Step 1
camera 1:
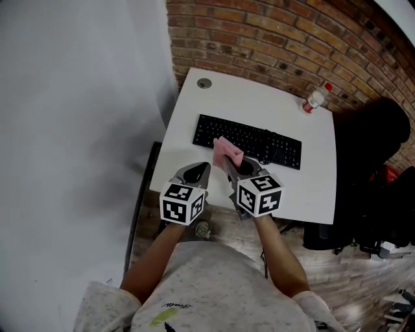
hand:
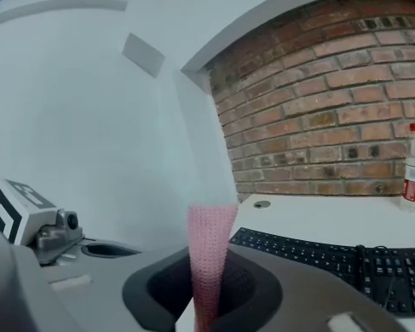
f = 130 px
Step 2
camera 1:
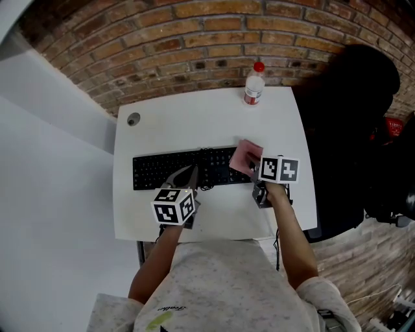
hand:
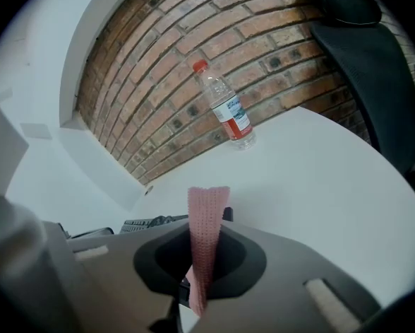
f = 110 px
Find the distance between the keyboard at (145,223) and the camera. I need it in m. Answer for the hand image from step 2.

~0.232 m

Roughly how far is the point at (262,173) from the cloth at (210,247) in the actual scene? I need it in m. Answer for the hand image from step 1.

~0.538 m

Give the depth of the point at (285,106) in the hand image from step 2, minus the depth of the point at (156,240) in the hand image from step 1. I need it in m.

-0.216 m

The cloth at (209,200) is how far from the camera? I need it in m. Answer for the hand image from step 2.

~0.073 m

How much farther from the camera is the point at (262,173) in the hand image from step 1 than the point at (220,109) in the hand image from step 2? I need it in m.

0.334 m

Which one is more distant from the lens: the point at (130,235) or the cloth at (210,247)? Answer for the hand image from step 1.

The point at (130,235)

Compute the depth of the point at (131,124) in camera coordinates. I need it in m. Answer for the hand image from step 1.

~0.497 m

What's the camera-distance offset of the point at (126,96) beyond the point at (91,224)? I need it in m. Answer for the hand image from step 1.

~0.137 m

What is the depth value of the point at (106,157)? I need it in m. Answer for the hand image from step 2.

~0.516 m

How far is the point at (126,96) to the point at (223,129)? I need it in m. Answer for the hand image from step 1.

~0.482 m

